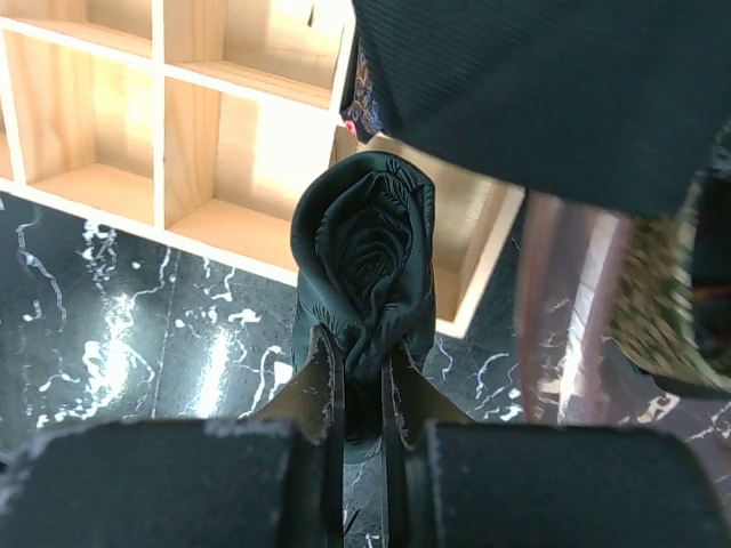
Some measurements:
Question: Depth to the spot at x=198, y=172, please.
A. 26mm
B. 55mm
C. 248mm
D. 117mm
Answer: C.

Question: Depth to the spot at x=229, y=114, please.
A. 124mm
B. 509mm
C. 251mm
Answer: C.

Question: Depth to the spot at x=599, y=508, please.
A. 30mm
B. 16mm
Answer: A.

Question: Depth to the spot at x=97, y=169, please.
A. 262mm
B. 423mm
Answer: A.

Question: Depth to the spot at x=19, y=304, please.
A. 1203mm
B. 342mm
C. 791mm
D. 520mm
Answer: B.

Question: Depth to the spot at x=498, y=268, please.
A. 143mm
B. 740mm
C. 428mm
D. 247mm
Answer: D.

